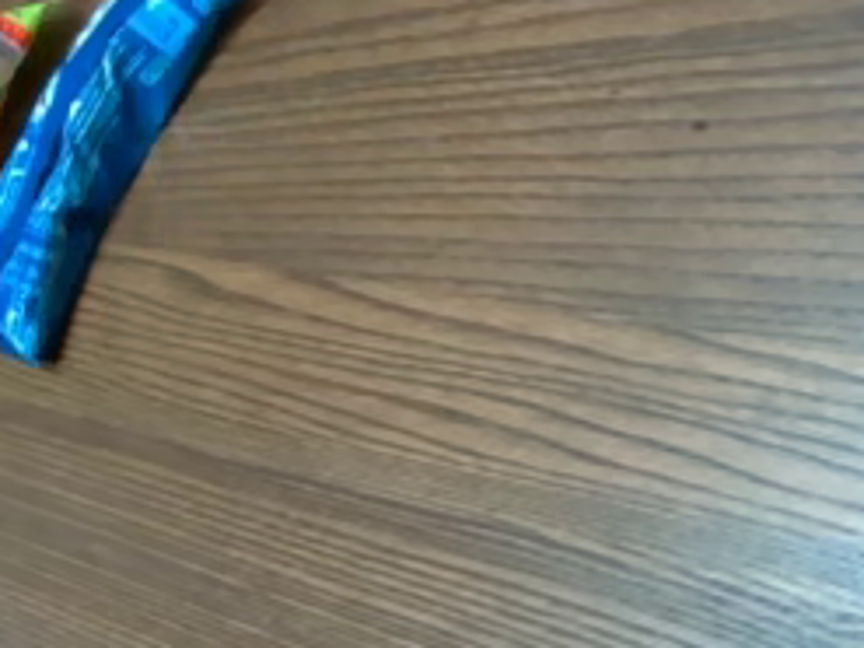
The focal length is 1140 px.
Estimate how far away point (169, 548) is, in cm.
42.5
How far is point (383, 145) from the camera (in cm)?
42.5
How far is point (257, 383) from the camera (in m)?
0.425
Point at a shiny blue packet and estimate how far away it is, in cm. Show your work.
Pixel: (113, 92)
Endpoints: (36, 112), (141, 167)
Size in pixels = sqrt((141 - 36)^2 + (167 - 112)^2) = 119 px
Real size: about 4.6 cm
Distance = focal length * real size / size in pixels = 1140 * 4.6 / 119 = 44.1 cm
